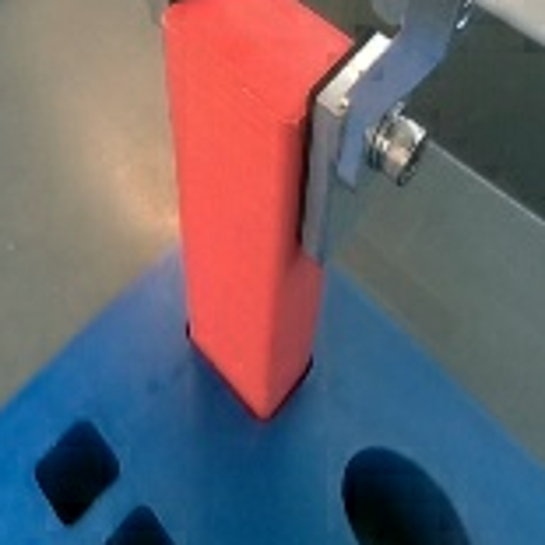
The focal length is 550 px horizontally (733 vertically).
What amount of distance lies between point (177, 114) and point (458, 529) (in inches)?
5.04

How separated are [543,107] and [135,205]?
214mm

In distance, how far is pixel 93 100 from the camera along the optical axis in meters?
0.335

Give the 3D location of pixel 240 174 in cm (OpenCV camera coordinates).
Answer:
(-0.7, -1.7, 12.6)

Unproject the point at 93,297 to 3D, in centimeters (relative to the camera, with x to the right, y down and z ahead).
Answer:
(-9.0, 0.9, 26.8)

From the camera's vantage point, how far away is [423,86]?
0.321 metres

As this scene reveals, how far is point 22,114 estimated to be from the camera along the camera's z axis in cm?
32.6

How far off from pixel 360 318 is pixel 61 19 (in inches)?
11.19

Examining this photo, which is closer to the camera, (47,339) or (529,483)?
(529,483)

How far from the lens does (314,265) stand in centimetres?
15.2

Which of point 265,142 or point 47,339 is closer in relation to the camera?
point 265,142

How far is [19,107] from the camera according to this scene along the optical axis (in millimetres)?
329

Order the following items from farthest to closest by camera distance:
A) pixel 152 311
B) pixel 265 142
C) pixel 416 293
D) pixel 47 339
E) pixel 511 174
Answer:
pixel 511 174
pixel 416 293
pixel 47 339
pixel 152 311
pixel 265 142

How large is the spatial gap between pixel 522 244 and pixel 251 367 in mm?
194

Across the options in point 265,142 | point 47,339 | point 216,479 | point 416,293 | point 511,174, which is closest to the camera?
point 265,142

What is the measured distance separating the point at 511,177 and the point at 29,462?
265 millimetres

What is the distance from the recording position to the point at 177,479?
6.79 inches

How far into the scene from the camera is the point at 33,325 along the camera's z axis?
0.848 ft

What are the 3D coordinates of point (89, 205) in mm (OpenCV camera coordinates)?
(-101, -28, 295)

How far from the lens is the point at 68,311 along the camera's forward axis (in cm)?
26.3

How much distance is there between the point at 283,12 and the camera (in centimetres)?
12.2

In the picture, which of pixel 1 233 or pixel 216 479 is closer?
pixel 216 479

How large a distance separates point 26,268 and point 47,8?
0.580 feet
